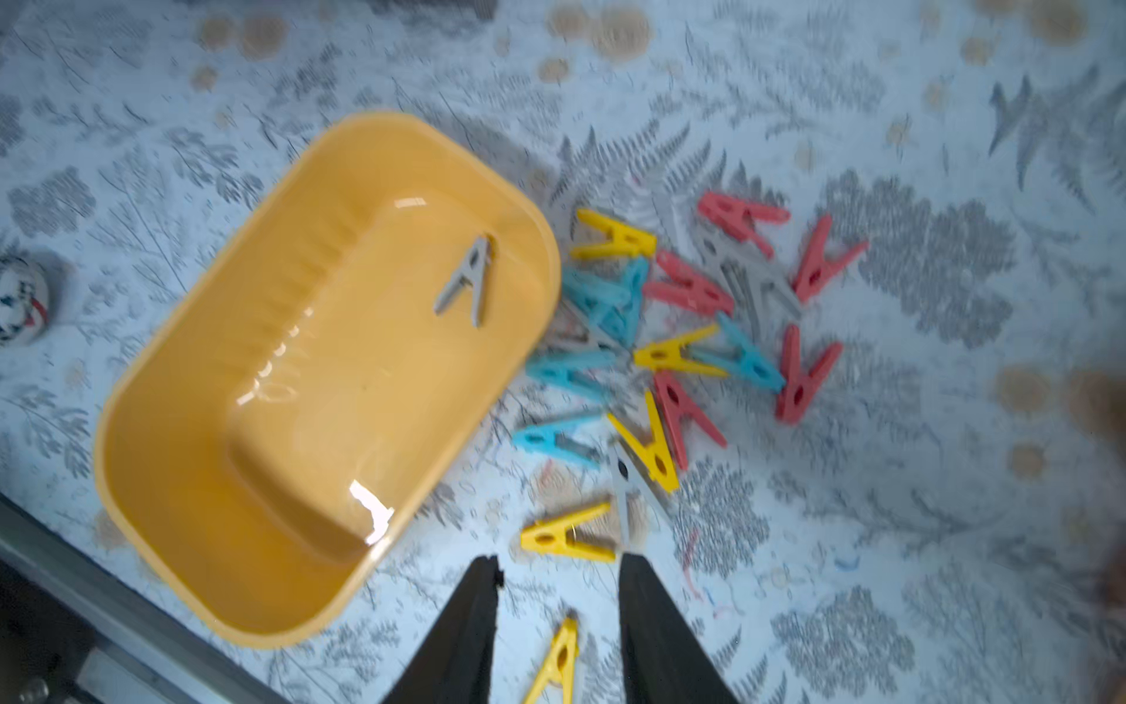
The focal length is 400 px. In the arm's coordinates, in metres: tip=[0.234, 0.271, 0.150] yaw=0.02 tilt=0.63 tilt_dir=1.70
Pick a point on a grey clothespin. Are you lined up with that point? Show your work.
Grey clothespin: pixel (471, 270)
Where the gripper would land if it went straight down: (579, 481)
Offset right in the picture ≈ -0.070 m
Offset up in the picture ≈ 0.124 m
Picture right, in the arm's axes = (cos(yaw), sin(yaw)) = (cos(0.02), sin(0.02)) = (1.000, 0.020)
Picture up, in the arm's axes = (-sin(yaw), cos(yaw)) = (-0.020, 1.000)
Move = offset right * picture right + offset up * picture up = -0.070 * (1.000, 0.020) + 0.124 * (-0.020, 1.000) = (-0.072, 0.123) m
New position = tip + move = (0.234, 0.271) + (-0.072, 0.123) = (0.162, 0.394) m
Distance to move = sqrt((-0.072)^2 + 0.123^2) = 0.143 m
Lined up (within 0.02 m)? 0.143 >= 0.02, so no
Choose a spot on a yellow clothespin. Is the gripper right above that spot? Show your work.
Yellow clothespin: pixel (631, 243)
Where the gripper would land if it went straight down: (579, 481)
Offset right in the picture ≈ 0.035 m
Offset up in the picture ≈ 0.141 m
Picture right, in the arm's axes = (cos(yaw), sin(yaw)) = (cos(0.02), sin(0.02)) = (1.000, 0.020)
Picture up, in the arm's axes = (-sin(yaw), cos(yaw)) = (-0.020, 1.000)
Move = offset right * picture right + offset up * picture up = 0.035 * (1.000, 0.020) + 0.141 * (-0.020, 1.000) = (0.032, 0.142) m
New position = tip + move = (0.234, 0.271) + (0.032, 0.142) = (0.266, 0.413) m
Distance to move = sqrt(0.032^2 + 0.142^2) = 0.146 m
Lined up (within 0.02 m)? 0.146 >= 0.02, so no
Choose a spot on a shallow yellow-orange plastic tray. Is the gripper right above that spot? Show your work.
Shallow yellow-orange plastic tray: pixel (299, 404)
Where the gripper would land if it went straight down: (579, 481)
Offset right in the picture ≈ -0.184 m
Offset up in the picture ≈ 0.044 m
Picture right, in the arm's axes = (cos(yaw), sin(yaw)) = (cos(0.02), sin(0.02)) = (1.000, 0.020)
Picture up, in the arm's axes = (-sin(yaw), cos(yaw)) = (-0.020, 1.000)
Move = offset right * picture right + offset up * picture up = -0.184 * (1.000, 0.020) + 0.044 * (-0.020, 1.000) = (-0.185, 0.040) m
New position = tip + move = (0.234, 0.271) + (-0.185, 0.040) = (0.049, 0.311) m
Distance to move = sqrt((-0.185)^2 + 0.040^2) = 0.189 m
Lined up (within 0.02 m)? 0.189 >= 0.02, so no
